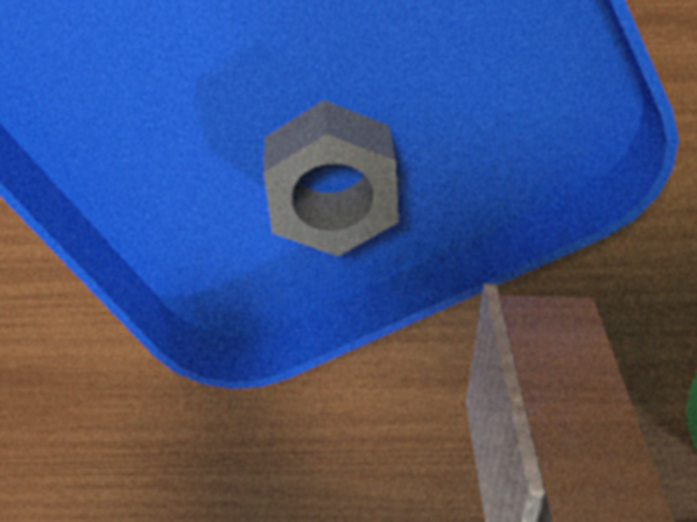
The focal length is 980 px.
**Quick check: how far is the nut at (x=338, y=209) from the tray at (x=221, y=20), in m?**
About 0.046 meters.

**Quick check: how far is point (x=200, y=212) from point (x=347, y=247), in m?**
About 0.034 meters.

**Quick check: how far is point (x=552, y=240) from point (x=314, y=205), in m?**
About 0.050 meters.

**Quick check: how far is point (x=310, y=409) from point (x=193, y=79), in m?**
About 0.100 meters.

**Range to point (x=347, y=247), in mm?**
Somewhere near 202 millimeters.

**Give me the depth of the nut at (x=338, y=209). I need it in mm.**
That's 205 millimeters.

